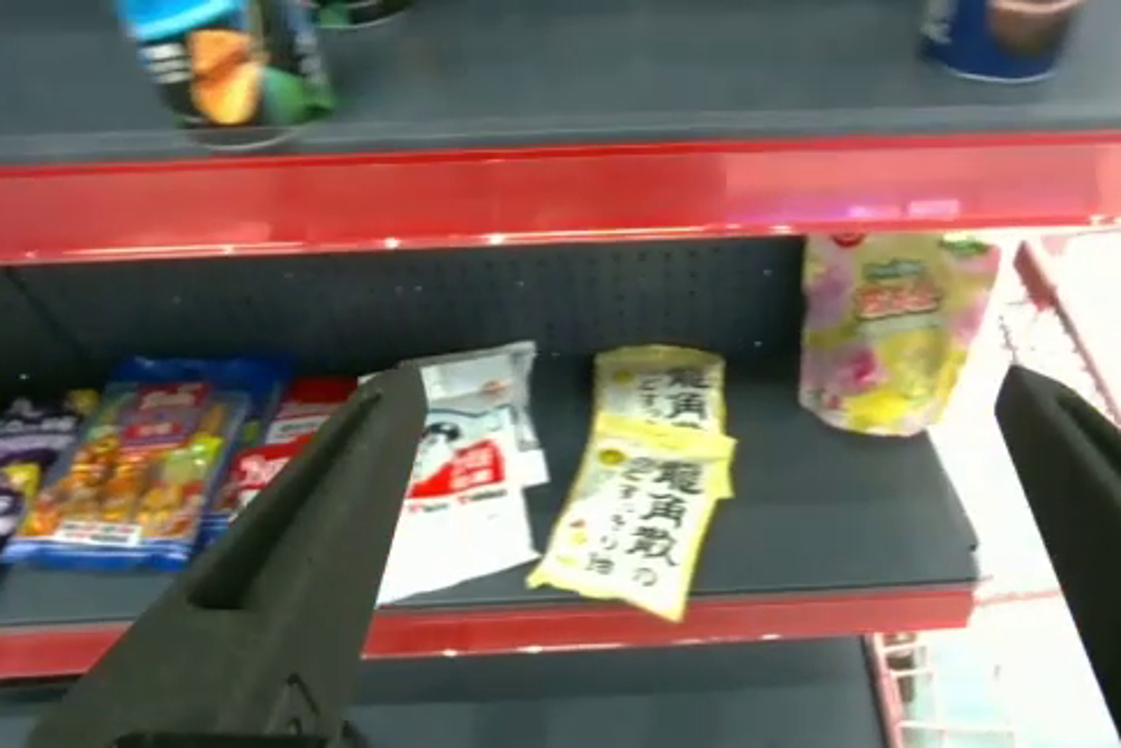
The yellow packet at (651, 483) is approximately 12.4 centimetres in width.
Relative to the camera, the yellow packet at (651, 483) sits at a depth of 68.5 centimetres.
